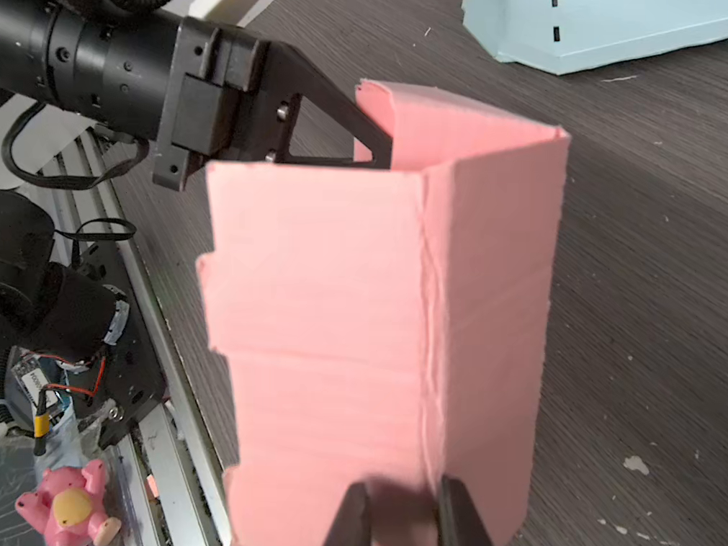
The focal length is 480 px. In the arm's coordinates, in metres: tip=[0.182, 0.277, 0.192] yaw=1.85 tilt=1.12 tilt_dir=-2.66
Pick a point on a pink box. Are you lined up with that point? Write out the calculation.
Pink box: pixel (346, 315)
Spot straight below the gripper: (415, 504)
Gap right in the picture ≈ -0.003 m
Gap up in the picture ≈ 0.027 m
Picture right, in the arm's axes = (cos(yaw), sin(yaw)) = (cos(1.85), sin(1.85)) = (-0.276, 0.961)
Picture up, in the arm's axes = (-sin(yaw), cos(yaw)) = (-0.961, -0.276)
Move = gap right × picture right + gap up × picture up = -0.003 × (-0.276, 0.961) + 0.027 × (-0.961, -0.276) = (-0.025, -0.010) m
Goal = tip + move = (0.182, 0.277) + (-0.025, -0.010) = (0.157, 0.267) m
Length of the move = √((-0.025)² + (-0.010)²) = 0.027 m
Lined up (within 0.02 m)? 0.027 ≥ 0.02, so no
